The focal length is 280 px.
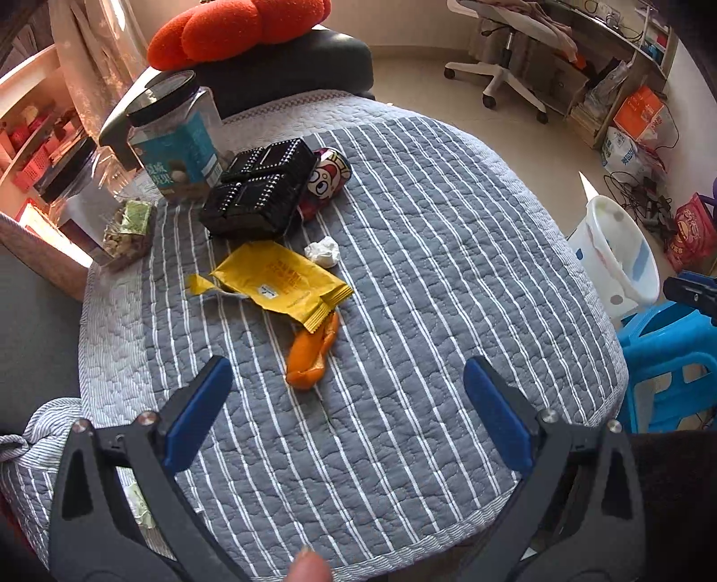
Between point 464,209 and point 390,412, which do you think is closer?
point 390,412

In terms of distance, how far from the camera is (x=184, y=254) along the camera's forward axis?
280mm

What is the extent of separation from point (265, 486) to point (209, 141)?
14.27 inches

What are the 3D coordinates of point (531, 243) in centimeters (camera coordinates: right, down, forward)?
(22.7, -4.7, 28.0)

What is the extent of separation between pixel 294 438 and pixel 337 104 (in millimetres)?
486

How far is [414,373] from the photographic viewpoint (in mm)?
223

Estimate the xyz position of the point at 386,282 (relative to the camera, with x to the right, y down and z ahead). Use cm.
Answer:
(3.9, 0.0, 26.4)

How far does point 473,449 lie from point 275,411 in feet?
0.575

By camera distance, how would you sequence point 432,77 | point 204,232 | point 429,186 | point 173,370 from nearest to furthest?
point 173,370
point 204,232
point 429,186
point 432,77

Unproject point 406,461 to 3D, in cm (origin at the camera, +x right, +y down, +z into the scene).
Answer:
(5.0, 14.9, 19.0)

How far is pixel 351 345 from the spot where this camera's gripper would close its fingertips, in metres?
0.110

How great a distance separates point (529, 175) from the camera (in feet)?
2.396

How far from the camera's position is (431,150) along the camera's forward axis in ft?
1.143

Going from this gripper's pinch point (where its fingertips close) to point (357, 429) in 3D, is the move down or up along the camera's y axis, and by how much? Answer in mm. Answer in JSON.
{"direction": "down", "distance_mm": 87}

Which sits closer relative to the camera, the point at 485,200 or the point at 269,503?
the point at 269,503

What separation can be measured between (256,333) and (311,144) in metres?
0.259

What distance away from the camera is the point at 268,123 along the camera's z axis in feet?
1.245

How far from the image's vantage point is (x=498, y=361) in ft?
0.727

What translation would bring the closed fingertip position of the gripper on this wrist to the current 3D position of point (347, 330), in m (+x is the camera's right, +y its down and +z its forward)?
(0.001, 0.009, 0.114)

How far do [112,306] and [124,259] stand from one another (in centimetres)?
6.3

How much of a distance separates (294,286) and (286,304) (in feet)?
0.069

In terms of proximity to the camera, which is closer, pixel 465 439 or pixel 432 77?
pixel 465 439

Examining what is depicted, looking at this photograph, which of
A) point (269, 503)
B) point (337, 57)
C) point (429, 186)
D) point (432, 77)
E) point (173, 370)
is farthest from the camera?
point (432, 77)

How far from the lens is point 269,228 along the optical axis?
23.2cm

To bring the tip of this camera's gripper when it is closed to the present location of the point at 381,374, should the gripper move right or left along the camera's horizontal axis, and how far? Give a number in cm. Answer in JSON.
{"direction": "right", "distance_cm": 3.0}

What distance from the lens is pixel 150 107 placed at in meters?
0.183

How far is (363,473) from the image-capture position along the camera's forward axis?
18.6cm
